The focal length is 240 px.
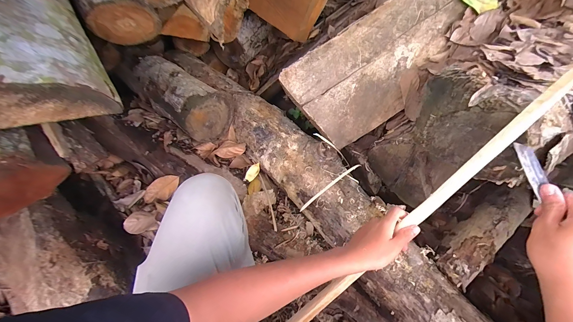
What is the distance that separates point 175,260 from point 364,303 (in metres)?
0.545

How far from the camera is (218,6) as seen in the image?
1.732 feet

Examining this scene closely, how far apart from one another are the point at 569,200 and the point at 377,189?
24.58 inches

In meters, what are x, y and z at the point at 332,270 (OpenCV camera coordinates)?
(0.075, 0.179, 0.395)

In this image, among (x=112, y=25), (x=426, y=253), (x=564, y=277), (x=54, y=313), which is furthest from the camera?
(x=426, y=253)

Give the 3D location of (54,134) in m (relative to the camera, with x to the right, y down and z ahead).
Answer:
(-0.419, -0.048, 0.439)

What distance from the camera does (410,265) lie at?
1.903 feet

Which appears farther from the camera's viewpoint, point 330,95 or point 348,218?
point 330,95

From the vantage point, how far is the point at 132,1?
51.8cm

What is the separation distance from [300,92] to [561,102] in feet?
1.791

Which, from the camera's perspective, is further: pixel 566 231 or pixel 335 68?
pixel 335 68

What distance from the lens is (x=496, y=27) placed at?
736mm

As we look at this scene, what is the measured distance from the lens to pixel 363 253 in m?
0.402

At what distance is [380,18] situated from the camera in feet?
2.405

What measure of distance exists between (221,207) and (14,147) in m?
0.328

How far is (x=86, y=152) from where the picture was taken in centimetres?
49.2

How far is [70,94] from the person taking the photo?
0.382m

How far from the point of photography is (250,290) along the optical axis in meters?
0.354

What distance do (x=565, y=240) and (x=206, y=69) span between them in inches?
45.03

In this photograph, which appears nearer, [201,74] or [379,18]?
[379,18]

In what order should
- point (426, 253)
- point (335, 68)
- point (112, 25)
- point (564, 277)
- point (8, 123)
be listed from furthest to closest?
point (335, 68) → point (426, 253) → point (112, 25) → point (8, 123) → point (564, 277)

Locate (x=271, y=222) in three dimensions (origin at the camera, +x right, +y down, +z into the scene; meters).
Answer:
(-0.046, 0.192, 0.755)

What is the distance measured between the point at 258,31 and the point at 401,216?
3.854ft
